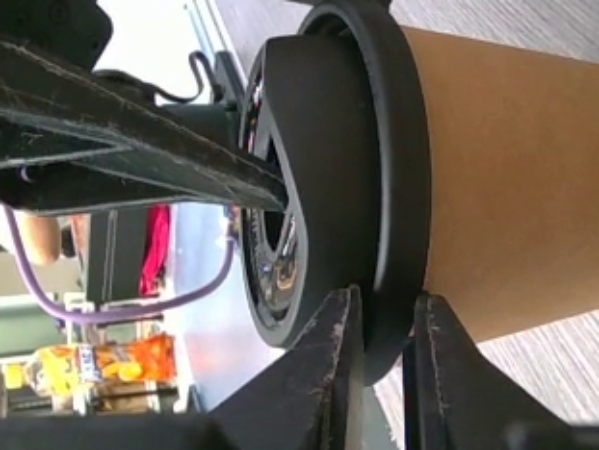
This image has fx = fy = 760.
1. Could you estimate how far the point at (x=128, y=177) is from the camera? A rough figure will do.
about 19 cm
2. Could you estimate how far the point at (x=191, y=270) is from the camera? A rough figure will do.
about 93 cm
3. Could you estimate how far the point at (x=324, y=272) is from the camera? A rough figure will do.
about 15 cm
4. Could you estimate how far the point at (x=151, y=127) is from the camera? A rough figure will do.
about 16 cm
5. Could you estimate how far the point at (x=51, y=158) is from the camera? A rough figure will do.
about 18 cm
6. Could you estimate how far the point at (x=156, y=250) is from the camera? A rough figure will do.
about 114 cm
